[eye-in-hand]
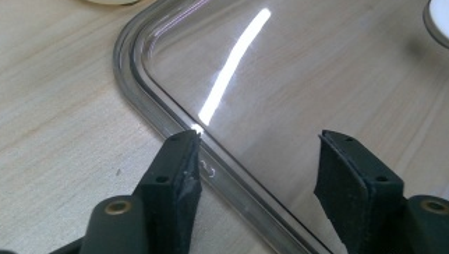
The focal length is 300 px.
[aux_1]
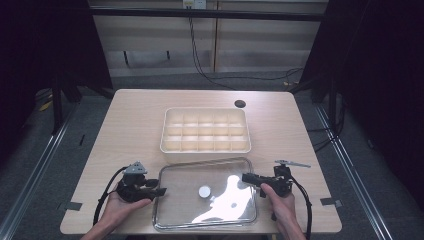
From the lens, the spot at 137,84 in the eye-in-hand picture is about 126 mm away.
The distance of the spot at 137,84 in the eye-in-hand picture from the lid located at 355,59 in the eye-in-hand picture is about 115 mm.
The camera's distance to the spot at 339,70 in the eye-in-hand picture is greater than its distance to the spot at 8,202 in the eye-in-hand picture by 61 mm.
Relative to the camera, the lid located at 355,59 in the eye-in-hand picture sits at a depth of 164 mm.
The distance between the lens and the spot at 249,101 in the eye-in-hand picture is 135 mm.
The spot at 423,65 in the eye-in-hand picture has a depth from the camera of 176 mm.
